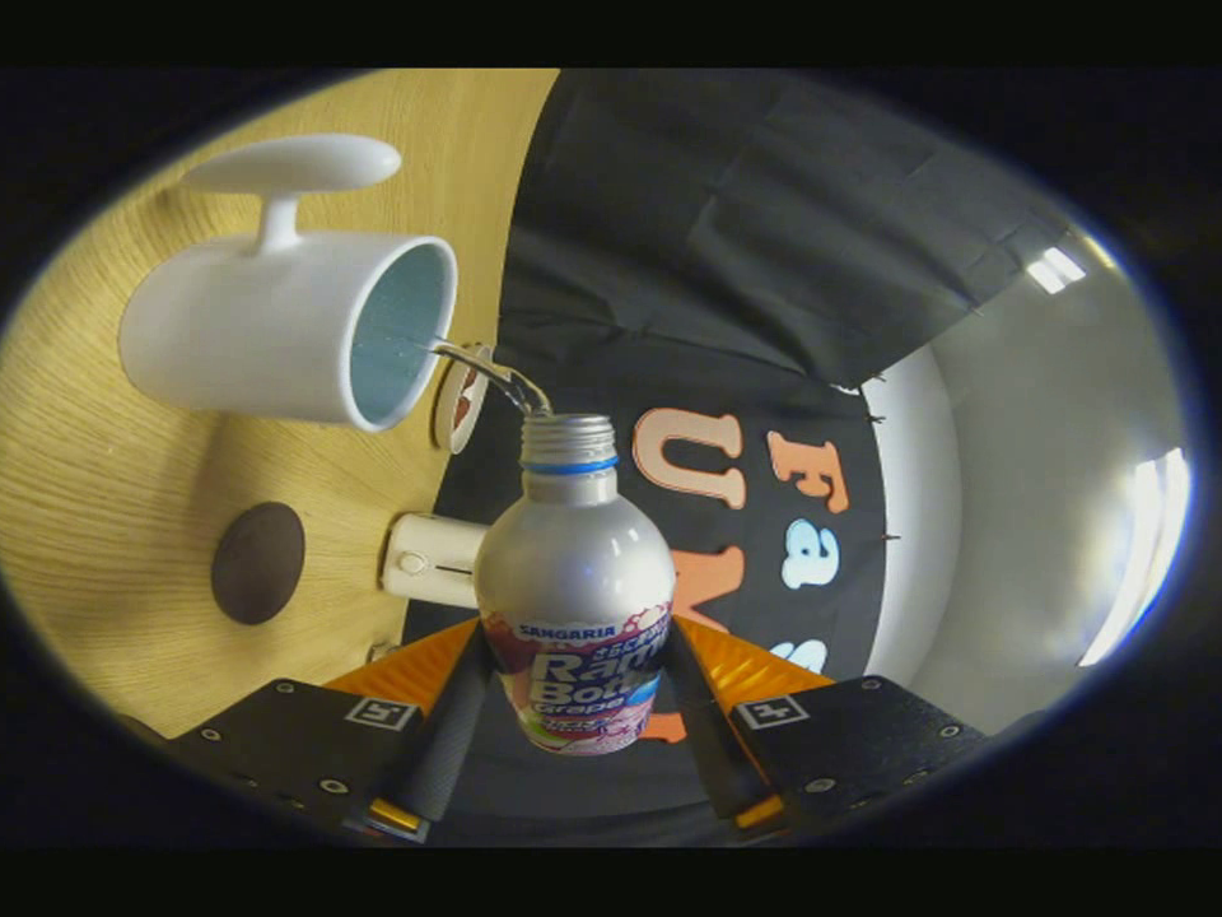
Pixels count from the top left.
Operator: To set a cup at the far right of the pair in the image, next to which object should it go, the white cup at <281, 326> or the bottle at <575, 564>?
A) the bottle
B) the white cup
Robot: A
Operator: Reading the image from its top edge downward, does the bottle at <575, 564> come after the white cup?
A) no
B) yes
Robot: B
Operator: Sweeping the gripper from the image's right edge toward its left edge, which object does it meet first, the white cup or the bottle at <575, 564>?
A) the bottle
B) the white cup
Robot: A
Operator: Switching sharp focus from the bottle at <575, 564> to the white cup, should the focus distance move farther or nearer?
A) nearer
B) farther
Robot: A
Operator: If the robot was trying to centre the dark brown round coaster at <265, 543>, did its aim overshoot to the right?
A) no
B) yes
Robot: B
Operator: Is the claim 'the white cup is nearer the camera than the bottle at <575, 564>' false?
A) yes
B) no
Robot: B
